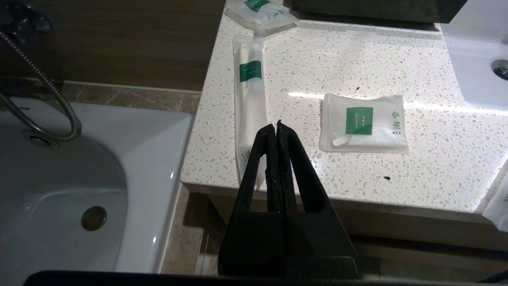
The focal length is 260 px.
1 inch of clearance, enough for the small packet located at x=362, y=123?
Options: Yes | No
No
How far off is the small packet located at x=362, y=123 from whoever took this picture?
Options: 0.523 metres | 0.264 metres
0.264 metres
